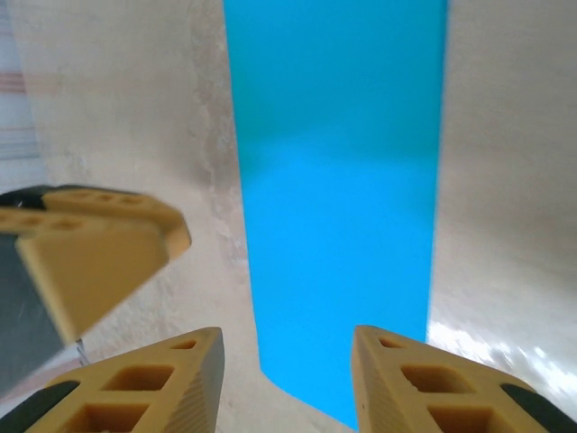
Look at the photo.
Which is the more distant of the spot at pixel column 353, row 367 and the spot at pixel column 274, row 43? spot at pixel column 274, row 43
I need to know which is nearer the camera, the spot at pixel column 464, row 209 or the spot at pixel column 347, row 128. spot at pixel column 464, row 209
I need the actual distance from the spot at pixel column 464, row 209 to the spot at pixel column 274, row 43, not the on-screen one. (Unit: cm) 10.4
